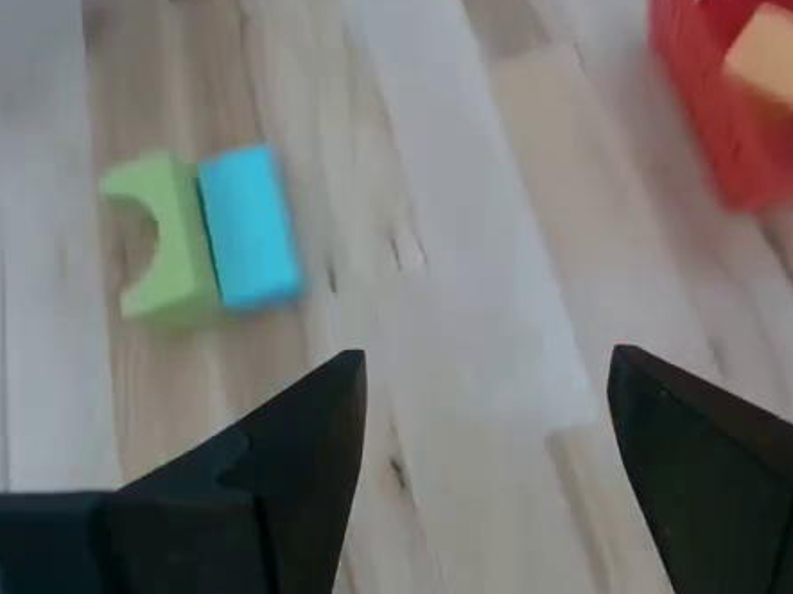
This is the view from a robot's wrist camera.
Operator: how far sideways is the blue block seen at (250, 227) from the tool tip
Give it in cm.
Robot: left 8.0 cm
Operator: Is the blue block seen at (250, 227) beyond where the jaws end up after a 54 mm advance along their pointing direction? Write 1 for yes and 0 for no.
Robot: 1
